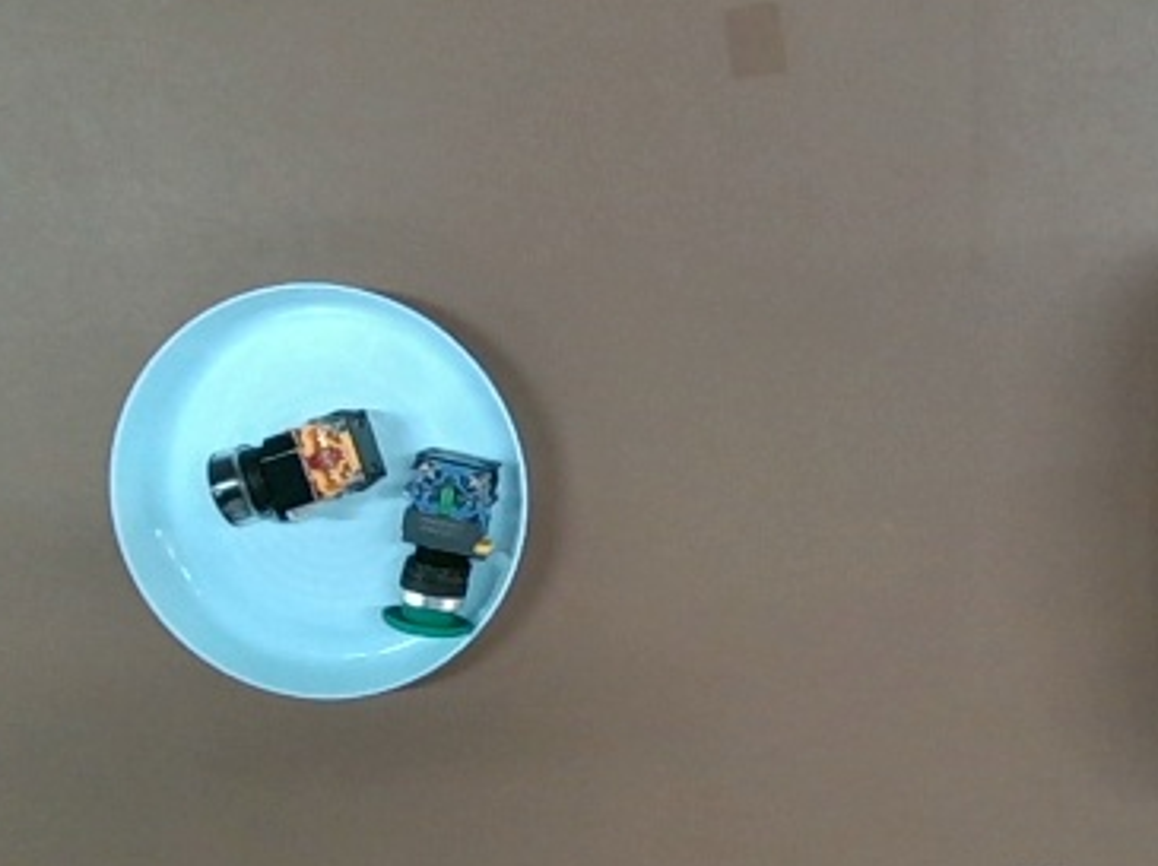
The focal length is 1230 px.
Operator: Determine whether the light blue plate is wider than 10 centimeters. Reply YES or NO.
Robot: YES
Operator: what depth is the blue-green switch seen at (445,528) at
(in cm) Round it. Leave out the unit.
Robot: 52
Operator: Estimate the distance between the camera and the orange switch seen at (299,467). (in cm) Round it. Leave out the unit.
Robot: 52
